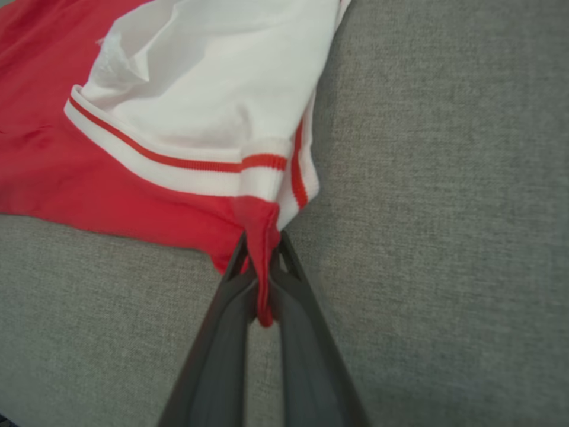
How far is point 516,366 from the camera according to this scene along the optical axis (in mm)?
96

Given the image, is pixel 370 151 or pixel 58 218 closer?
pixel 370 151

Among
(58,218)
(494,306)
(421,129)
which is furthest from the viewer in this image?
(58,218)

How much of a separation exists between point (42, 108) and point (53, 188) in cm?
6.8

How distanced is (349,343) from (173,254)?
0.084m

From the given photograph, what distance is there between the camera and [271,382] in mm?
112

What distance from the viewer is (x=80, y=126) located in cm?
14.3

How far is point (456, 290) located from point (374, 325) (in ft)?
0.098

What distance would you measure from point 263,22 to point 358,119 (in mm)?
68

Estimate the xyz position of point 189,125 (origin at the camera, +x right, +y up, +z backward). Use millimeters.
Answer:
(-41, 38, -123)

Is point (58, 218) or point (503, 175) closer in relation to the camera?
point (503, 175)

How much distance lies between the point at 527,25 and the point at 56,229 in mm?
249

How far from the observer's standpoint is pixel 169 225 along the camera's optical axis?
130 millimetres

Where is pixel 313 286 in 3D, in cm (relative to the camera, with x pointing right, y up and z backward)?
(1.1, -2.8, -11.5)

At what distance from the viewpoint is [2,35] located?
7.97 inches

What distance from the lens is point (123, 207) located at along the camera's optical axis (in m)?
0.137

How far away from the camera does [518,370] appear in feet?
0.314

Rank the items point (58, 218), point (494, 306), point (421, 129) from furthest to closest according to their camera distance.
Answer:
point (58, 218), point (421, 129), point (494, 306)

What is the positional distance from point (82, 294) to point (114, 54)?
0.120m

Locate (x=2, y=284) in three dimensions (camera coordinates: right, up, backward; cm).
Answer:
(-17.4, -4.5, -16.0)

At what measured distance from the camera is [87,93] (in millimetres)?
137

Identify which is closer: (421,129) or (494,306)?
(494,306)

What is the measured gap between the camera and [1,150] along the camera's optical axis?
17.3cm
